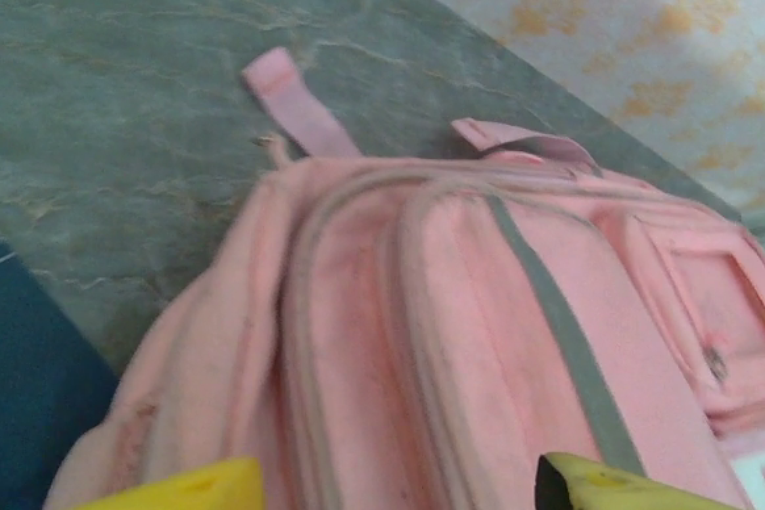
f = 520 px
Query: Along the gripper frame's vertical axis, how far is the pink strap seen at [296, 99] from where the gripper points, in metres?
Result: Up 0.05 m.
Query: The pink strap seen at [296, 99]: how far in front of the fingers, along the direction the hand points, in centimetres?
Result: 18 cm.
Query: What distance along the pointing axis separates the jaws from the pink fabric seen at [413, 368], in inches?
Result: 2 in.
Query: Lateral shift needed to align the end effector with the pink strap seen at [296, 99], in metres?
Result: Left 0.05 m.
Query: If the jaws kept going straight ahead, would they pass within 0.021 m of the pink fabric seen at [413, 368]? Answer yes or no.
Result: Yes.
